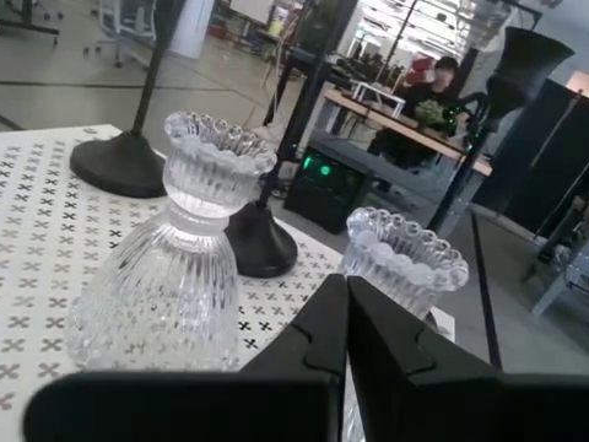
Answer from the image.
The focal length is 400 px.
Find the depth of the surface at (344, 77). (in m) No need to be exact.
About 2.86 meters.
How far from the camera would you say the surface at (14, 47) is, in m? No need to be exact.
Around 3.40 meters.
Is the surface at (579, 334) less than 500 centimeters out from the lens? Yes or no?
yes
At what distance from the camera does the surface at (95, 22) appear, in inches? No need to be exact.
Its depth is about 171 inches.
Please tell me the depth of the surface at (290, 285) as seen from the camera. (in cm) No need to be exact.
About 24 centimeters from the camera.
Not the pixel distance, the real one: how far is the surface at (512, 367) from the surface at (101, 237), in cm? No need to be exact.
About 243 centimeters apart.
